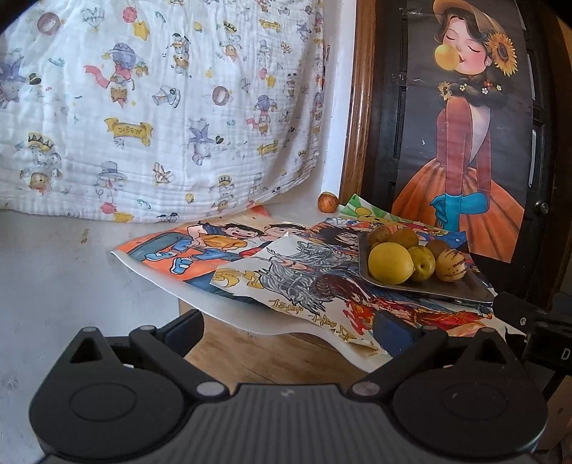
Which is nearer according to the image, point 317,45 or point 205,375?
point 205,375

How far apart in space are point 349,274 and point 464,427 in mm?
298

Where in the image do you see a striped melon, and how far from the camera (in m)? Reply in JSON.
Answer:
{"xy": [451, 265], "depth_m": 0.334}

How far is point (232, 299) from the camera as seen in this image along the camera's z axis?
238 mm

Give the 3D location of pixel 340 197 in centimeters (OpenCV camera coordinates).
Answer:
(18.1, -17.4, 89.2)

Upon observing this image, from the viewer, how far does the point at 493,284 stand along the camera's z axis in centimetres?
87.6

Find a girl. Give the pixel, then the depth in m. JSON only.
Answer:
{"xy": [465, 143], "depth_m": 0.814}

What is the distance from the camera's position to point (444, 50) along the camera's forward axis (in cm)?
72.7

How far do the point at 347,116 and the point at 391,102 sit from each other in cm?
28.5

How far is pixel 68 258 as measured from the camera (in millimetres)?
249

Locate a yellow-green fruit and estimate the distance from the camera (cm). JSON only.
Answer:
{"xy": [423, 263], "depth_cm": 32.0}

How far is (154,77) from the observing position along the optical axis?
26.5 centimetres

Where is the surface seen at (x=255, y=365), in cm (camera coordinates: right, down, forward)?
(-5.3, 18.9, 39.5)

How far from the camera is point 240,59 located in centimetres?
37.0

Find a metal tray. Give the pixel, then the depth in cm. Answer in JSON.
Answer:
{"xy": [461, 289], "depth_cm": 32.5}

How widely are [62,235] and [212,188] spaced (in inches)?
9.66

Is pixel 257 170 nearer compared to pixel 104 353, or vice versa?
pixel 104 353

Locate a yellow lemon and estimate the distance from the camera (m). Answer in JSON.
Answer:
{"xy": [390, 262], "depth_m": 0.312}

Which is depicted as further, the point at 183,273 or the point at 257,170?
the point at 257,170

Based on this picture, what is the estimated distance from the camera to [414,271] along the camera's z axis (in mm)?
324

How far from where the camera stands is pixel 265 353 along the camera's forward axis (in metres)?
0.377

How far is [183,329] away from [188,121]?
1.086 feet

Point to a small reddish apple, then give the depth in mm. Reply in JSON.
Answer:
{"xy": [328, 202], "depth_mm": 783}
